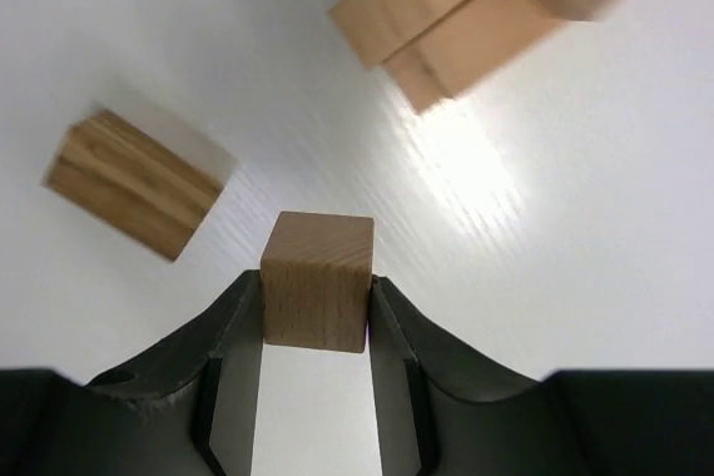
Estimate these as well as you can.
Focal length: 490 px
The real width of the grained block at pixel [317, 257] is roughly 0.029 m.
